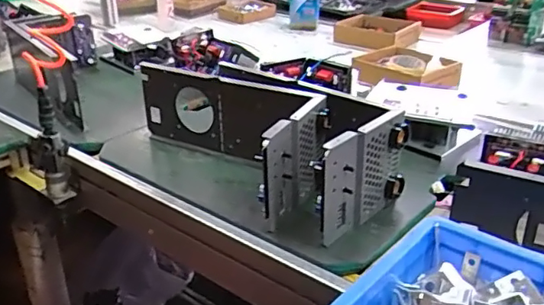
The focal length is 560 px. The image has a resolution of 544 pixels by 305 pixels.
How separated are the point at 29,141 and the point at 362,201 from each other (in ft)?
2.33

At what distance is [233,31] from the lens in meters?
1.92

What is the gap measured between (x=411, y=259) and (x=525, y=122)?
0.75 metres

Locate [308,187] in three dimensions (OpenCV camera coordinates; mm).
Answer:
(57, 56, 876)

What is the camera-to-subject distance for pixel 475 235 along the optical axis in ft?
1.78

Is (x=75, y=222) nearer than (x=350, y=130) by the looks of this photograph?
No

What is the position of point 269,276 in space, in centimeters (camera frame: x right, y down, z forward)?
(-0.4, 17.2, 77.5)

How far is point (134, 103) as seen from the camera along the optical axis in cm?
131.0

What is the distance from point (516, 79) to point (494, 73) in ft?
0.23

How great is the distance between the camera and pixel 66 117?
3.700 feet

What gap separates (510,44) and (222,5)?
967 millimetres

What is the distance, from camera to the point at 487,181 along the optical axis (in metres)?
0.68

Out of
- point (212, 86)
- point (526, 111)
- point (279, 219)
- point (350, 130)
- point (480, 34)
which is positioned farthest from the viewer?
point (480, 34)

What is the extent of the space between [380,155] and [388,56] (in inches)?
26.95

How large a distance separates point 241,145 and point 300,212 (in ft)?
0.66

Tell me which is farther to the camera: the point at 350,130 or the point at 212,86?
the point at 212,86

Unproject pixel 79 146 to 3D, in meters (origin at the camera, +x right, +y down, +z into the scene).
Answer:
(-0.370, -0.012, 1.071)

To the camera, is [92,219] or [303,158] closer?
[303,158]

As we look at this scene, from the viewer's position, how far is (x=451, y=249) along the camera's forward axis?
0.56 metres

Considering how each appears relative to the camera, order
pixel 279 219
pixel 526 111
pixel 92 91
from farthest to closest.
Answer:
pixel 92 91, pixel 526 111, pixel 279 219

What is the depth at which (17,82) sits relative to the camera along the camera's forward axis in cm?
138.3

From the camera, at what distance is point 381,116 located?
78.5 cm

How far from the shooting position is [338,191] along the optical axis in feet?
2.46
